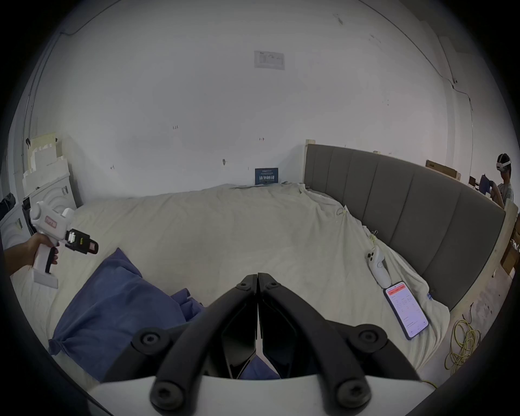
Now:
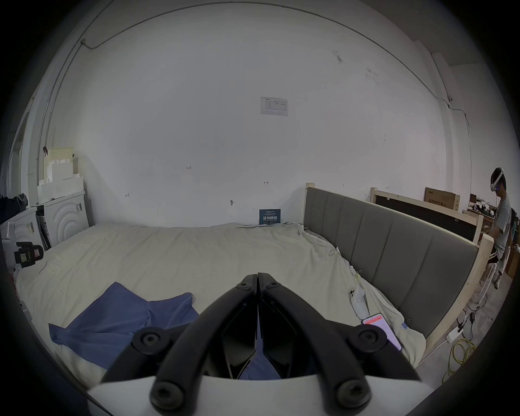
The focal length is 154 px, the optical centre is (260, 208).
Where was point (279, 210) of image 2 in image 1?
[276, 169]
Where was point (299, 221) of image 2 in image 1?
[299, 180]
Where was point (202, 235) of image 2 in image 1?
[193, 198]
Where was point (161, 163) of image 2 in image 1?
[146, 127]
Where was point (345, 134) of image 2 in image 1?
[347, 93]
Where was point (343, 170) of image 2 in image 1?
[344, 130]
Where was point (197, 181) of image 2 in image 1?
[185, 141]
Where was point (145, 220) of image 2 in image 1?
[132, 190]
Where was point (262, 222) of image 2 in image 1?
[258, 182]
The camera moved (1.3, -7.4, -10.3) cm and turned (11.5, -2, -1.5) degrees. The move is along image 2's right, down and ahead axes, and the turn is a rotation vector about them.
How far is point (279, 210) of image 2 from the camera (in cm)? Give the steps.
In image 1: (276, 169)
Lens distortion: small
Corrected for the turn = (276, 169) rotated by (-11.5, 2, 1.5) degrees = (282, 201)
Shift in y = 201 - 210 = -9 px, too small to triangulate
Depth ≈ 127.3 cm
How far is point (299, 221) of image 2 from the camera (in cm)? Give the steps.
In image 1: (299, 180)
Lens distortion: small
Corrected for the turn = (299, 180) rotated by (-11.5, 2, 1.5) degrees = (304, 212)
Shift in y = 212 - 221 = -9 px, too small to triangulate
Depth ≈ 132.0 cm
